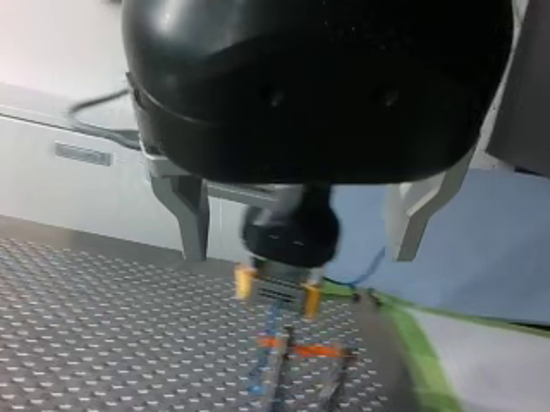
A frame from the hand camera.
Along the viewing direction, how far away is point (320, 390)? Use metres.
approximately 0.462 metres
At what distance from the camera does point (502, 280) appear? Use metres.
approximately 0.805 metres
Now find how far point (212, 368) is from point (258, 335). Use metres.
approximately 0.081 metres
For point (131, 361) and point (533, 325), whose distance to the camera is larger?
point (533, 325)
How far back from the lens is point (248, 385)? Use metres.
approximately 0.444 metres
